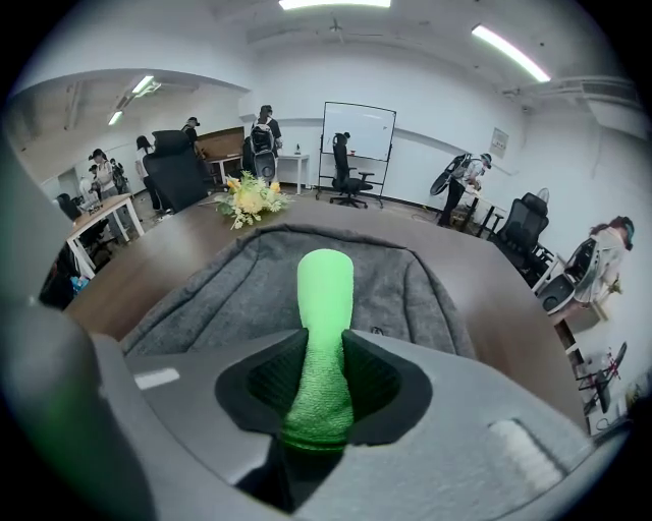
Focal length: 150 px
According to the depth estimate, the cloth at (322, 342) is 9.7 centimeters from the camera.
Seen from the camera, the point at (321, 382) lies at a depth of 8.0 centimeters.
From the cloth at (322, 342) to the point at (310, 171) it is 346.4 centimeters.
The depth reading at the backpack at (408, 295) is 16.4 centimeters.
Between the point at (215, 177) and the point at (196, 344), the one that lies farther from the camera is the point at (215, 177).
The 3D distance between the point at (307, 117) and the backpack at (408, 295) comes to 346.2 centimeters.
